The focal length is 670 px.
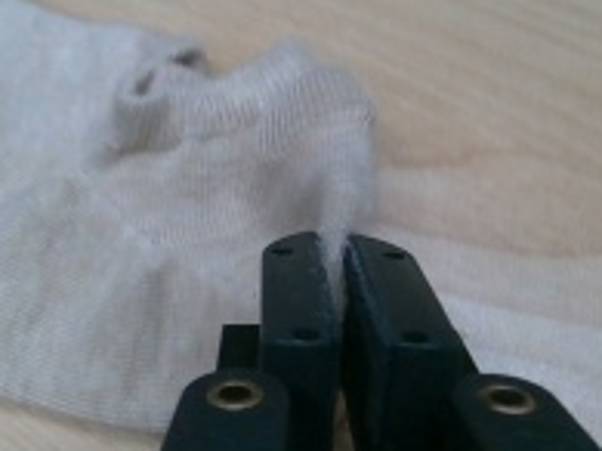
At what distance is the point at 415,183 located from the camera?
0.445ft

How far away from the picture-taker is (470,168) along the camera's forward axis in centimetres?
13.8

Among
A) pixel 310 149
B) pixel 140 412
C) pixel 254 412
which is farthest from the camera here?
pixel 310 149

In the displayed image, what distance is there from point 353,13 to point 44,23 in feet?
0.232

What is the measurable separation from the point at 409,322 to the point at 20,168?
0.081m

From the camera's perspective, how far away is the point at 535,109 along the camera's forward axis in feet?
0.481

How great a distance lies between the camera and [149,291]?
0.102m

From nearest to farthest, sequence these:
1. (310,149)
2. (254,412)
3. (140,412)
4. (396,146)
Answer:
1. (254,412)
2. (140,412)
3. (310,149)
4. (396,146)

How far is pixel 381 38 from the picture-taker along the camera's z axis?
157mm

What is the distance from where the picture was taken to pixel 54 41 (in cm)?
14.7

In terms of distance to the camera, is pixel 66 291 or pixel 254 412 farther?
pixel 66 291

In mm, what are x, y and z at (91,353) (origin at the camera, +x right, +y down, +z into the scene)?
(-31, 19, 97)

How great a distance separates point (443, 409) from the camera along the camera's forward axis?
74mm

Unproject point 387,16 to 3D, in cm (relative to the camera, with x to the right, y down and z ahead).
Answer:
(2.0, -4.9, 16.1)

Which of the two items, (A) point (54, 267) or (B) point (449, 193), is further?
(B) point (449, 193)

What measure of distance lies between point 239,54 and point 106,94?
0.112 feet

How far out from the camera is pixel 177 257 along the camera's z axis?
4.20 inches

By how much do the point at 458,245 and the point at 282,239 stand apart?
4.3 centimetres

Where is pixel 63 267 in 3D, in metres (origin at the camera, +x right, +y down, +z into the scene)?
(-0.038, 0.007, 0.107)

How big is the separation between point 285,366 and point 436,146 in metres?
0.078

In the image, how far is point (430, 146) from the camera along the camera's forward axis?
0.141 m

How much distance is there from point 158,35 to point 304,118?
5.0 centimetres
